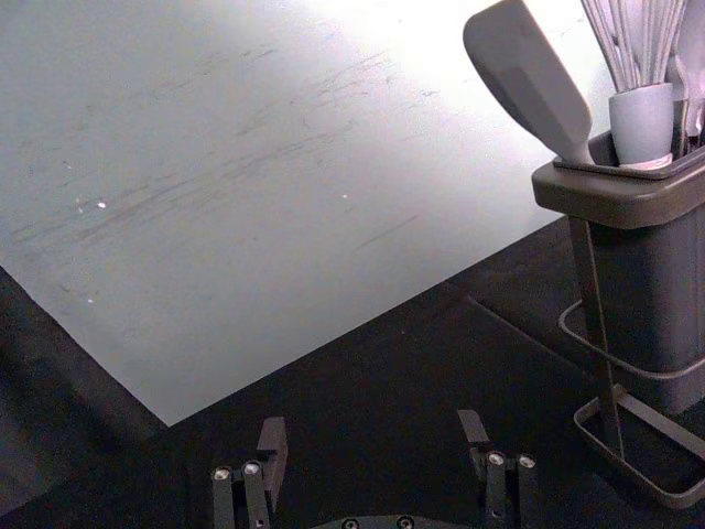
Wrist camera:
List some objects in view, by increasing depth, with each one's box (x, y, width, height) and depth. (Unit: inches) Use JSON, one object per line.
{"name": "gray spatula", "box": [464, 0, 130, 164], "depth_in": 5.4}
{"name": "dark utensil holder", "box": [532, 133, 173, 375], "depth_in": 6.1}
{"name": "whisk", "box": [582, 0, 104, 170], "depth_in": 6.4}

